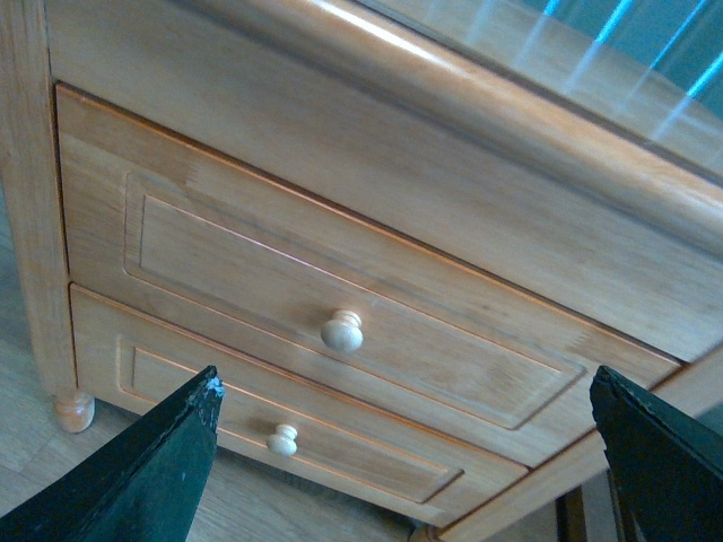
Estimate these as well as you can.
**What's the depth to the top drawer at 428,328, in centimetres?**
Depth: 27.3cm.

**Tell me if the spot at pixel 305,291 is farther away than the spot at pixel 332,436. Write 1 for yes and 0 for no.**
0

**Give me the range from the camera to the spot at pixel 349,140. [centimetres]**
About 20.1cm from the camera.

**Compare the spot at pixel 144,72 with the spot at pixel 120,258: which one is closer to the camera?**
Looks like the spot at pixel 144,72.

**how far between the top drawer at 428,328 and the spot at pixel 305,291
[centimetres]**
It's about 7.8cm.

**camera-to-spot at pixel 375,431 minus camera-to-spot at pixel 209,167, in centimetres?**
Something like 12.3cm.

